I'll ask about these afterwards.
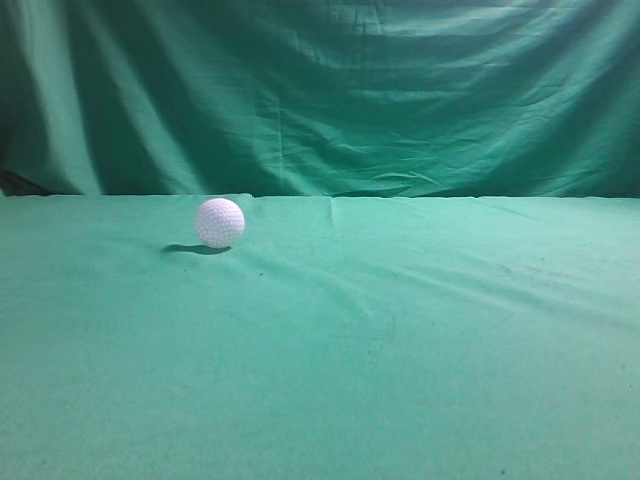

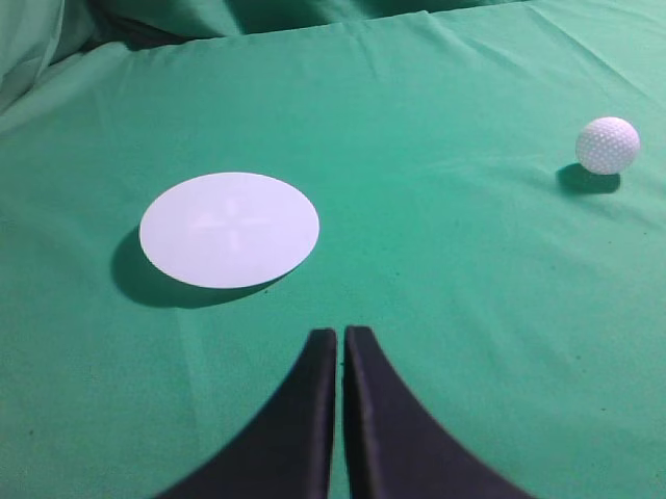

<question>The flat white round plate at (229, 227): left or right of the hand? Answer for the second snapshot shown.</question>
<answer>left</answer>
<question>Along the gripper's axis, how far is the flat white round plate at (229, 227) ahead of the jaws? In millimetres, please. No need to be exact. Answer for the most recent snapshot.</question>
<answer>221</answer>
